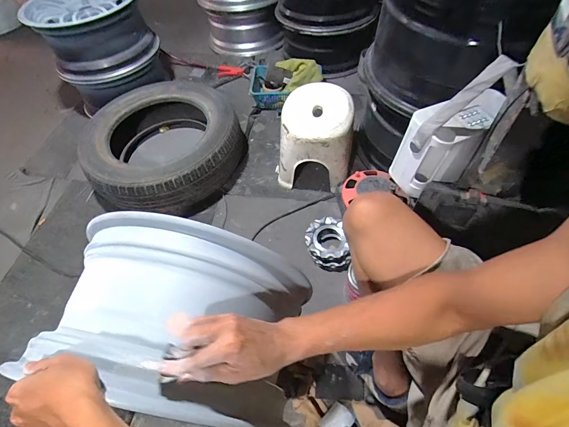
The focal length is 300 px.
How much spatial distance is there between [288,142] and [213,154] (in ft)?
0.771

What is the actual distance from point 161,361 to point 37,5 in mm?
1313

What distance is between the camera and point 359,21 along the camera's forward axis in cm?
106.6

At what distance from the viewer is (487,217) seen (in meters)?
0.587

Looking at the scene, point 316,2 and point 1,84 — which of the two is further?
point 1,84

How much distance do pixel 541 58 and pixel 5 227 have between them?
142.3cm

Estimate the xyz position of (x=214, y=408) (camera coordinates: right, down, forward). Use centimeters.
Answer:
(-8.8, 24.6, 38.1)

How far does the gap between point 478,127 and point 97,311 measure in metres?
0.674

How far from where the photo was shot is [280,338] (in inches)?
15.25

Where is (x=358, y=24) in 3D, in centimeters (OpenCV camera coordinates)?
(26.6, -67.5, 107.3)

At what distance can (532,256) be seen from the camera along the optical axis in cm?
28.8

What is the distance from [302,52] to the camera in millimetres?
1264

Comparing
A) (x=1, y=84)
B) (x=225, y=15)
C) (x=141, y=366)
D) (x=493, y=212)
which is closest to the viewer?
(x=141, y=366)

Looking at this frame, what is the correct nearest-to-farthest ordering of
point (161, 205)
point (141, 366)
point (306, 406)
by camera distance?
point (141, 366) < point (306, 406) < point (161, 205)

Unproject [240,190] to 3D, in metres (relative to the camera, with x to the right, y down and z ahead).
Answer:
(-0.151, -0.078, 1.033)

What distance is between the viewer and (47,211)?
1.061 m

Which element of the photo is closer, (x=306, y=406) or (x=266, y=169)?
(x=306, y=406)

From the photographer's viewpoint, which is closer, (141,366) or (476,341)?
(141,366)

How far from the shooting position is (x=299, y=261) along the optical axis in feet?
2.856

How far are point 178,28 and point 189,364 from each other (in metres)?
1.595

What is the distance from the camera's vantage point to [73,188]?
1086mm

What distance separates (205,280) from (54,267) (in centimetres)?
75.4

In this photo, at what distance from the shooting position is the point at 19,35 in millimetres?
1687
